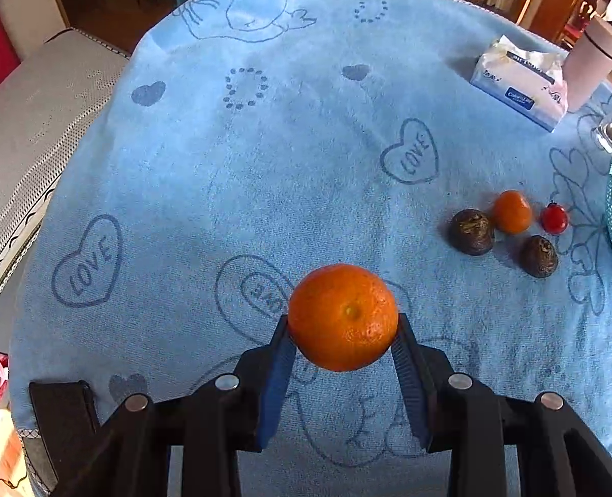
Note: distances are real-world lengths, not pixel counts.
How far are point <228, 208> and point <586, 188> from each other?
~0.401 m
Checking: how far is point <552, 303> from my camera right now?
~0.218 m
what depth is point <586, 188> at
~0.259 m
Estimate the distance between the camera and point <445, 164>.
~0.271 m
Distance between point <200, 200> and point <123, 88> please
~0.155 m
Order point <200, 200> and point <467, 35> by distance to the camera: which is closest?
point <200, 200>
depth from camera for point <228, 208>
~0.253 m
